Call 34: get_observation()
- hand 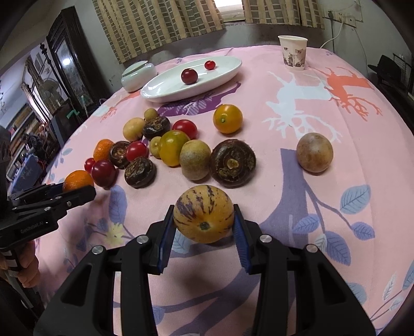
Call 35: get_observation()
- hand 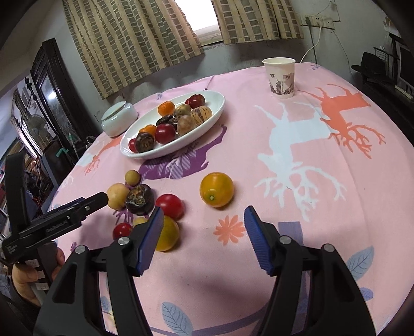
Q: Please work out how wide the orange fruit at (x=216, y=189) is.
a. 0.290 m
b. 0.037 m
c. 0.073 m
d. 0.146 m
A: b.
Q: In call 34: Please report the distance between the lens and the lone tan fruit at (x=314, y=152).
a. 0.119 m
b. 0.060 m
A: a.
